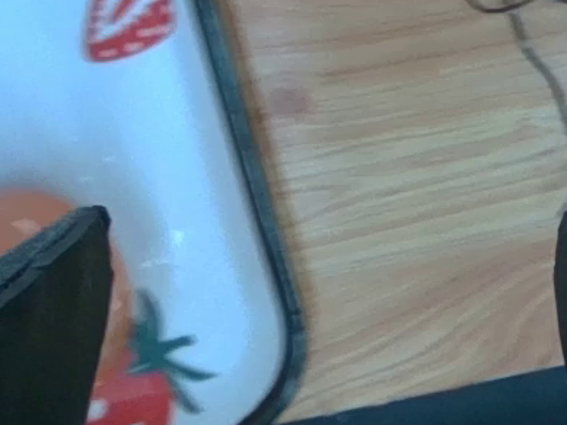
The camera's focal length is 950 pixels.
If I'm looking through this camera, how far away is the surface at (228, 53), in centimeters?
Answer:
Close to 32.1 cm.
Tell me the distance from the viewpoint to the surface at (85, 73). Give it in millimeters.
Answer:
333 mm, roughly.
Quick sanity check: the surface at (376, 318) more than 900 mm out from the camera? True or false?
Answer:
false
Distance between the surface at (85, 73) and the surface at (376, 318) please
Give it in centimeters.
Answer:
~13.6 cm
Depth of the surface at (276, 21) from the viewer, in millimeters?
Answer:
326 mm, roughly.
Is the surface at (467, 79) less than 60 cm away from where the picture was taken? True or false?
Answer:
true
